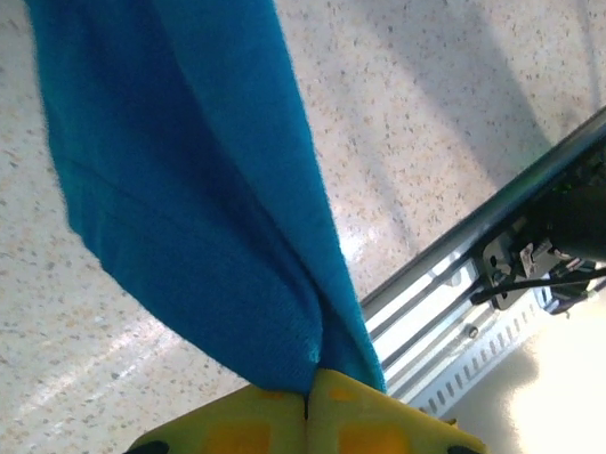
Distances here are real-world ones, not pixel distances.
I'd like to know the distance between the point at (51, 235) and the point at (358, 69).
8.0 inches
depth from camera for the point at (21, 297)
8.7 inches
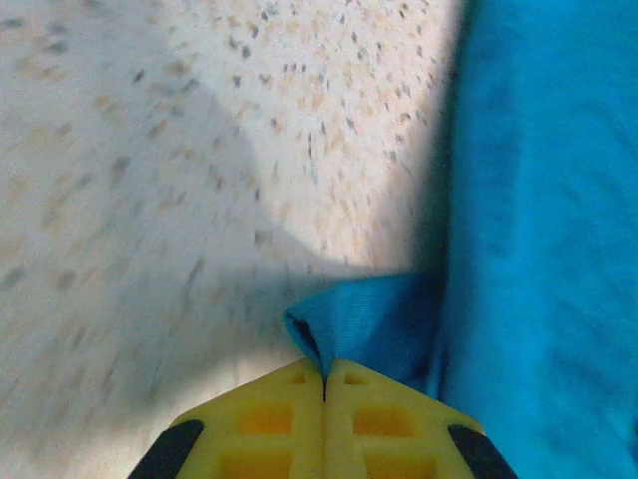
I'd like to know the distance between the point at (501, 378) and the point at (534, 68).
4.5 inches
depth from camera for the point at (534, 68)
5.7 inches
